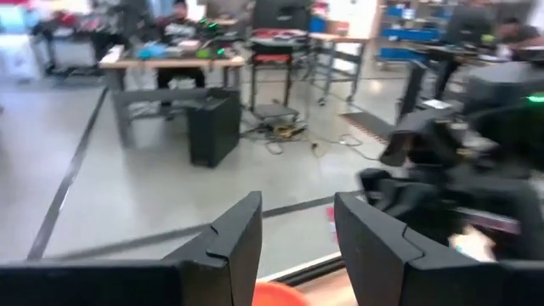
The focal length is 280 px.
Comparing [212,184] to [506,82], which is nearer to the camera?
[506,82]

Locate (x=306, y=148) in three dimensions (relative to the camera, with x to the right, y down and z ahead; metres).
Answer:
(0.354, -0.084, 3.069)

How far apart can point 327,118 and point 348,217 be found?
3.93 meters

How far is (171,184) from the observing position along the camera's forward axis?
2.28 meters

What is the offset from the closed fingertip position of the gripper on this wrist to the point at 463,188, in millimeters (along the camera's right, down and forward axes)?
(148, 8, 118)

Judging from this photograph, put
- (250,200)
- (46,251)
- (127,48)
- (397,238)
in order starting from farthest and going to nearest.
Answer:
1. (127,48)
2. (46,251)
3. (250,200)
4. (397,238)

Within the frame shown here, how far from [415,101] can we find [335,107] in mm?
1835

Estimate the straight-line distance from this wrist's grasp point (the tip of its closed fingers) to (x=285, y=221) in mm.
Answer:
1926

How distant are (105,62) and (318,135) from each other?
7.579 ft

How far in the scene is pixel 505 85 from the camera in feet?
0.78

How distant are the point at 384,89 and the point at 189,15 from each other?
12.443ft

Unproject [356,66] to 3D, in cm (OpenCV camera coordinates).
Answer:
(133.3, -145.0, 446.4)

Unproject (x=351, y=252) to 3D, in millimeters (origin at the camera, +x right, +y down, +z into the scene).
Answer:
(25, 31, 88)

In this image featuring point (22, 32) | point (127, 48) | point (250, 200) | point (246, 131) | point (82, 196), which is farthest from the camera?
point (22, 32)

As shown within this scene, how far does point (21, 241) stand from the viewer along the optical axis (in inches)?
64.21

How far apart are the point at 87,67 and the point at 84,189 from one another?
3.38 meters

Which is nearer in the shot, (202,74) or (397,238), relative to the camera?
(397,238)

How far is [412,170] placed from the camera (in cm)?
28.4

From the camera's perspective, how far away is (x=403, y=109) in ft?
8.70

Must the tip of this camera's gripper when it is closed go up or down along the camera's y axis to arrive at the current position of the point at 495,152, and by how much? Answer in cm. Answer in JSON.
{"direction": "up", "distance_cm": 2.2}

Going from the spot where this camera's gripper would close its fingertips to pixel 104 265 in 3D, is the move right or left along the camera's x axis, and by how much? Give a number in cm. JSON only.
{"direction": "left", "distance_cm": 3.2}

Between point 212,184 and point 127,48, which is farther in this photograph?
point 127,48

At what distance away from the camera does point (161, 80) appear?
9.503 feet

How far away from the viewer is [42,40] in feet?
13.92

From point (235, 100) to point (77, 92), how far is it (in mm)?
3038

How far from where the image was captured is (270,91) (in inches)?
178.24

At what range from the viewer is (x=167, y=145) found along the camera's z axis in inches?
112.79
